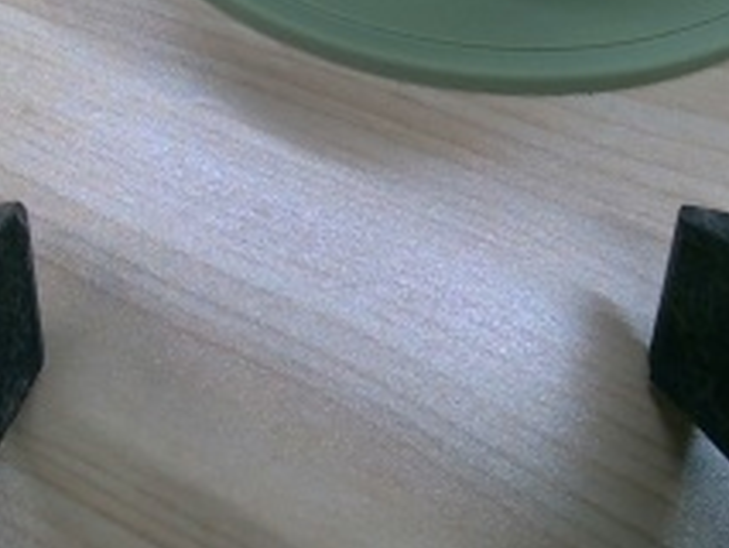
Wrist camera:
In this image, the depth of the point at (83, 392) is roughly 0.096 m.
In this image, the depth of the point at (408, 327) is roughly 0.105 m.
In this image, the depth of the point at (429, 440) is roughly 0.099 m.
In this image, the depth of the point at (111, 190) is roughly 0.108 m.
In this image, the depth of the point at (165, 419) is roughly 0.096 m.
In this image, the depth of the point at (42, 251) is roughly 0.103 m.
